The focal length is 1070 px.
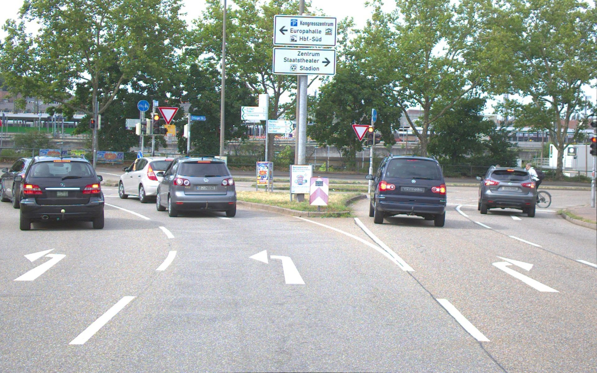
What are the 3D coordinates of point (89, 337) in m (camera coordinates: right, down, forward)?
(-1.76, 1.31, 9.07)

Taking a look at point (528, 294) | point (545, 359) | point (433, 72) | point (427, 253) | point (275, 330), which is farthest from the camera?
point (433, 72)

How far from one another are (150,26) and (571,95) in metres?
32.9

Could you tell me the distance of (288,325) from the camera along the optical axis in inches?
390

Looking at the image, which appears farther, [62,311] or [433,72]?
[433,72]

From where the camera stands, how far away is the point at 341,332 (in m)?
9.51

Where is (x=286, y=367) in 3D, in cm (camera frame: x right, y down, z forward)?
(-7, 135, 781)

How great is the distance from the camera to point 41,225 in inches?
912

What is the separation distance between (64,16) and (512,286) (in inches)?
2081

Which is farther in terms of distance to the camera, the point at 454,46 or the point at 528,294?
the point at 454,46

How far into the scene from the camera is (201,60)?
71.4 metres

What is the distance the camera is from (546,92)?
3126 inches

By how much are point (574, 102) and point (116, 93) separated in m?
34.2

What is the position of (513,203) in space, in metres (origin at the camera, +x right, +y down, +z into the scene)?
(7.04, 0.66, 34.49)

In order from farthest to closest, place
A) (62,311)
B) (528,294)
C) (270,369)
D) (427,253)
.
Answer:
(427,253) > (528,294) > (62,311) > (270,369)

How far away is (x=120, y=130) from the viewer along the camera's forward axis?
67249 mm

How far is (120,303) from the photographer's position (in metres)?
11.1

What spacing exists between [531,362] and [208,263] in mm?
7770

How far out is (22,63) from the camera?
63.7m

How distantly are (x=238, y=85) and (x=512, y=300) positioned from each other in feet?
187

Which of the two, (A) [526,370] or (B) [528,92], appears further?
(B) [528,92]

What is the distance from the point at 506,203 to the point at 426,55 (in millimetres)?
38468

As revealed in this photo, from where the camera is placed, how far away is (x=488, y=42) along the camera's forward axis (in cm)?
7360
